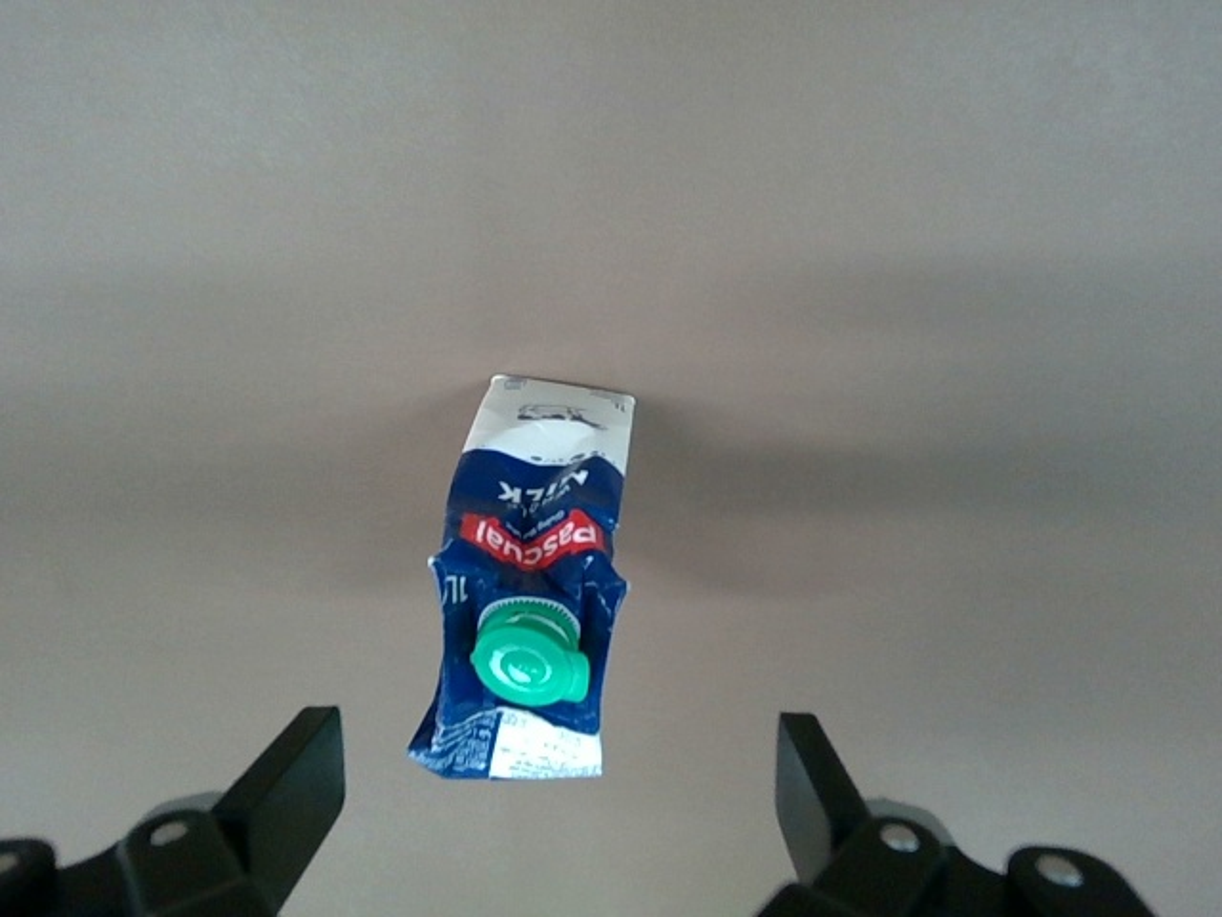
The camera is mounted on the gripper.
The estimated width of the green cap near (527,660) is 0.031m.
